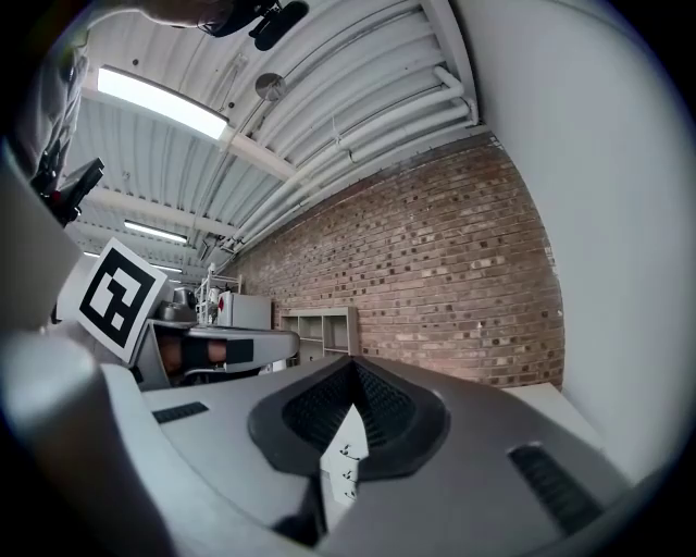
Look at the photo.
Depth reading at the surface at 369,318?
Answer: Approx. 4.0 ft.
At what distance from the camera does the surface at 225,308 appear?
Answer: Approx. 5.1 ft.
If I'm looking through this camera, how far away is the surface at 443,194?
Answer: Approx. 3.3 ft.
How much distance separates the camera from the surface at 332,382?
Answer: Approx. 0.3 ft.
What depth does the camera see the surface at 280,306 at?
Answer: Approx. 6.3 ft.
